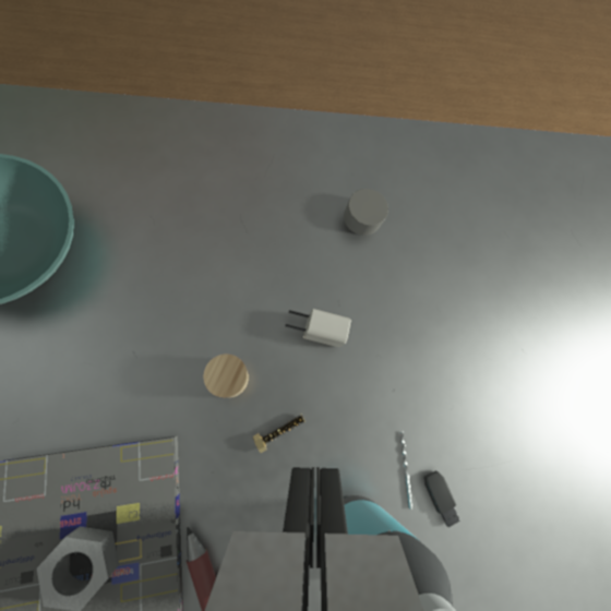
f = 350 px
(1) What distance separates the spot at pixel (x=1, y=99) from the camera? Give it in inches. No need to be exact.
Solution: Depth: 13 in.
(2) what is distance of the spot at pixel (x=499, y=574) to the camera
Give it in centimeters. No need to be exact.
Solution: Depth: 29 cm.
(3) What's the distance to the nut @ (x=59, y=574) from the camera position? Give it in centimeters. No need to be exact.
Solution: 23 cm.
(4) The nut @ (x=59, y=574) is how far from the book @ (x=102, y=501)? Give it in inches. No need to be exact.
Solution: It's about 2 in.
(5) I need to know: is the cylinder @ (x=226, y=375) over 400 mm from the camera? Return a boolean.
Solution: False
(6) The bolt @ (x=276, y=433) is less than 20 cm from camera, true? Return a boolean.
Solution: False
